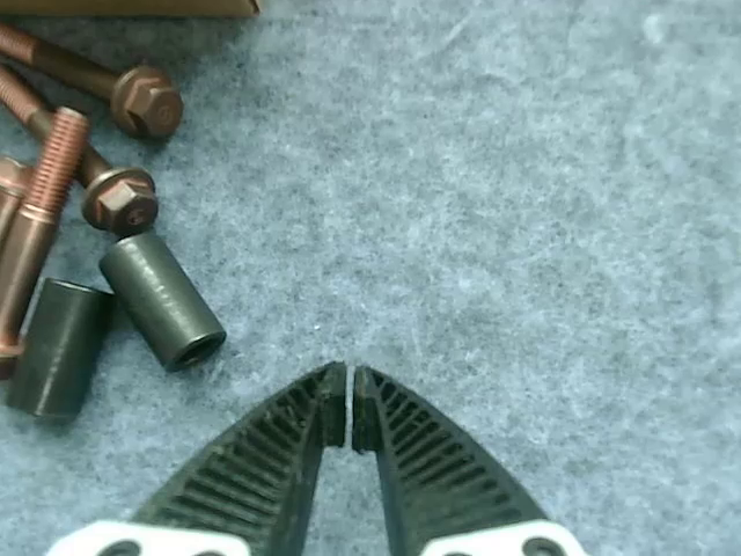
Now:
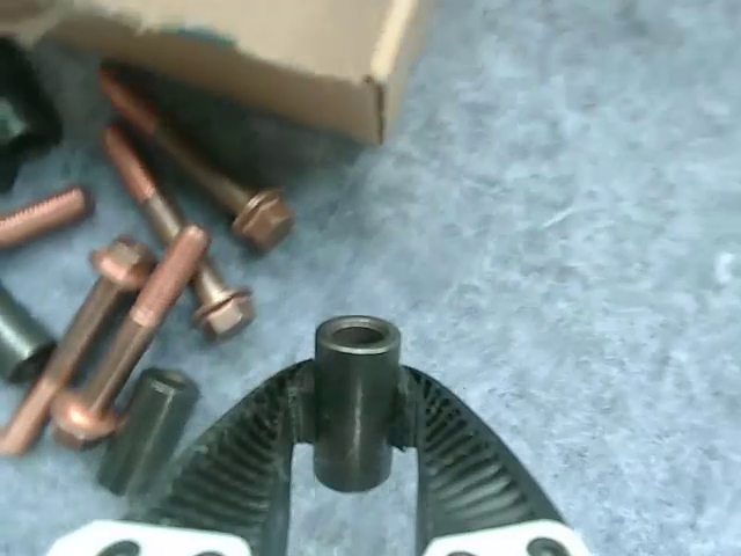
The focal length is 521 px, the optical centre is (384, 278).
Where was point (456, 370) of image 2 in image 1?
[387, 214]
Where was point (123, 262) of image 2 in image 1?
[7, 171]
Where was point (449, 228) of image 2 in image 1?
[347, 74]
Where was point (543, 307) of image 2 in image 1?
[466, 124]
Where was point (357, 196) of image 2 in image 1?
[247, 69]
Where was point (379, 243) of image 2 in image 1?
[278, 108]
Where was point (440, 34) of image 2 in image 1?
out of view
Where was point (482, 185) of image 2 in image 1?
[370, 26]
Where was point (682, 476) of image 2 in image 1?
[683, 267]
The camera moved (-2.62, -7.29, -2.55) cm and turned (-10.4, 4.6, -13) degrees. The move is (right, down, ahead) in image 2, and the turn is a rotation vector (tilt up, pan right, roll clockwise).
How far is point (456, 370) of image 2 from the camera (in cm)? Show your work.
Same point in image 1: (387, 214)
Lens distortion: small
With the camera's turn undone = (387, 214) rotated by (10.4, -4.6, 13) degrees = (371, 113)
Shift in y = 113 − 370 = -257 px
Pixels from centre = 113 − 278 = -165 px
Depth = (focal length × move down − pixels from centre × move ahead) / shift = (521 × (-7.29) − (-165) × (-2.55)) / (-257) = (-3798.09 − 420.75) / (-257) = -4218.84 / (-257) = 16.4 cm
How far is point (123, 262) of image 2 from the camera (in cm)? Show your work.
Same point in image 1: (7, 171)
Lens distortion: small
With the camera's turn undone = (7, 171) rotated by (10.4, -4.6, 13) degrees = (-42, -45)
Shift in y = -45 − 262 = -307 px
Pixels from centre = -45 − 278 = -323 px
Depth = (focal length × move down − pixels from centre × move ahead) / shift = (521 × (-7.29) − (-323) × (-2.55)) / (-307) = (-3798.09 − 823.65) / (-307) = -4621.74 / (-307) = 15.1 cm
